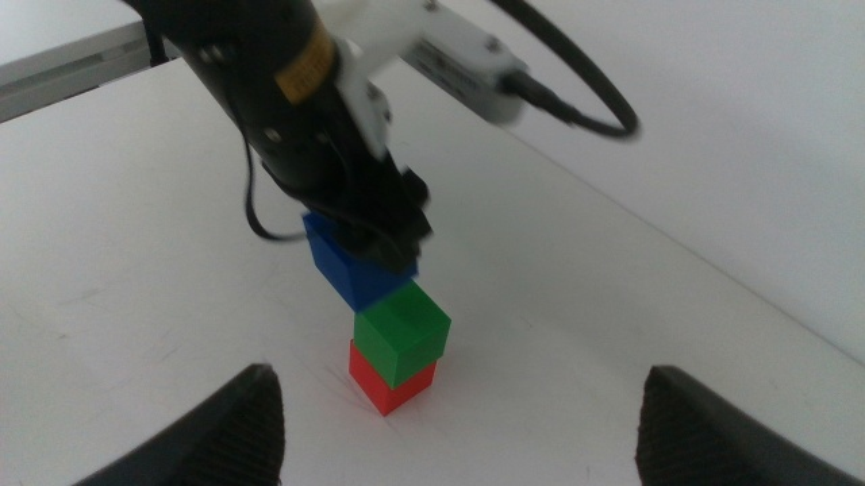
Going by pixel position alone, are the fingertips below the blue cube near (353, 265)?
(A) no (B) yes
(B)

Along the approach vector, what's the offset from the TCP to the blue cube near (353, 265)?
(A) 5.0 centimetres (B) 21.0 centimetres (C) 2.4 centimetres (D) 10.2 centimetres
(B)

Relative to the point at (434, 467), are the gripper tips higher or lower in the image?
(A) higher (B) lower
(A)

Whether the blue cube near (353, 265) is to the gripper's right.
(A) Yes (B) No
(B)

